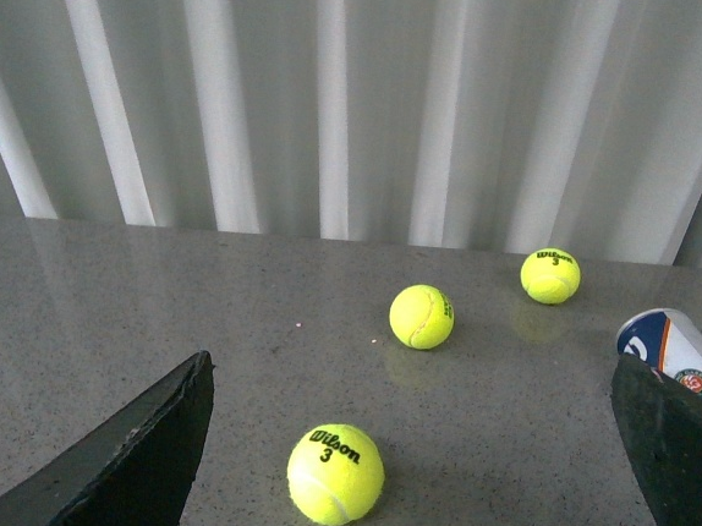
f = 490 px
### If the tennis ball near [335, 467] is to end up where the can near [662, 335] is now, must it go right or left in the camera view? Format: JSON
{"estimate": "right"}

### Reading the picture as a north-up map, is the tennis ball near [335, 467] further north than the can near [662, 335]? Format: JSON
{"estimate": "no"}

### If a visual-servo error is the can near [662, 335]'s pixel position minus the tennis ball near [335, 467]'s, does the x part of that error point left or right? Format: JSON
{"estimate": "right"}

